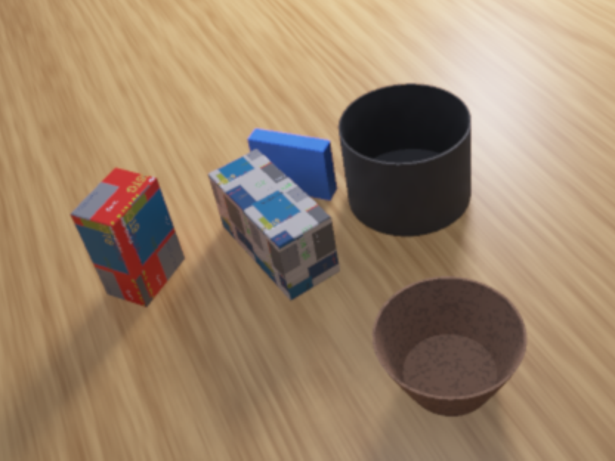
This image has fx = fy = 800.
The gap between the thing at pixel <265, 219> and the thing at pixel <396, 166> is 4 cm.
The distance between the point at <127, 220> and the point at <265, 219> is 9 cm.
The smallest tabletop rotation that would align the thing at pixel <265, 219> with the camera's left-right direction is 56°.
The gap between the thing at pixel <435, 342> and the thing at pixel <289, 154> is 15 cm.
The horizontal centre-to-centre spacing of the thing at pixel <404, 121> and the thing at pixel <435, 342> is 18 cm.
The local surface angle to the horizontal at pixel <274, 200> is 0°.
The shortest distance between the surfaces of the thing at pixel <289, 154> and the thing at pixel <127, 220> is 9 cm.
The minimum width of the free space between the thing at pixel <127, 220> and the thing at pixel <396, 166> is 14 cm.
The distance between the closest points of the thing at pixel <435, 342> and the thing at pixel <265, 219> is 8 cm.
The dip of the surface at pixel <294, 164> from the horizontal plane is 90°.
